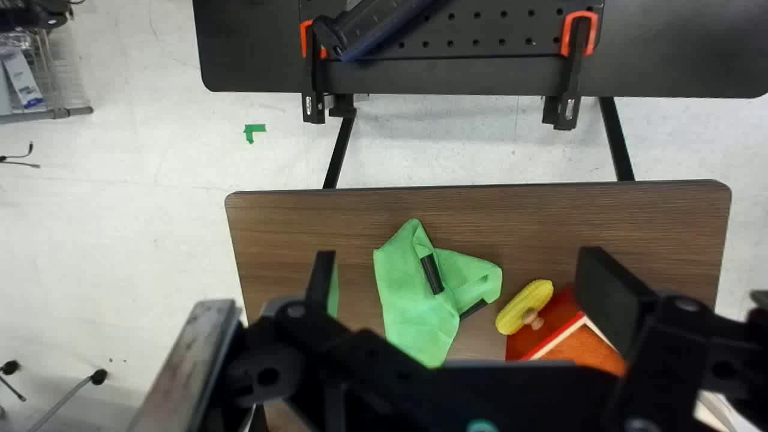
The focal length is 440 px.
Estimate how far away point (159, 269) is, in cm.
174.0
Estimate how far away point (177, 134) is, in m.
1.517
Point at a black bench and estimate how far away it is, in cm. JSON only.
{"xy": [444, 77], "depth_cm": 52.0}
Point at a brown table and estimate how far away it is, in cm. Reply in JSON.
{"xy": [629, 222], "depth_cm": 50.8}
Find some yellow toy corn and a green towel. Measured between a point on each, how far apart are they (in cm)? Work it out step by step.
Yellow toy corn: pixel (524, 305), depth ≈ 54.7 cm
Green towel: pixel (414, 300), depth ≈ 57.2 cm
Difference across the image ≈ 13.5 cm
Depth difference = 57.2 - 54.7 = 2.5 cm
Distance = sqrt(difference across the image^2 + depth difference^2) = sqrt(13.5^2 + 2.5^2) = 13.7 cm
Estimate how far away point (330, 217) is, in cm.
61.2
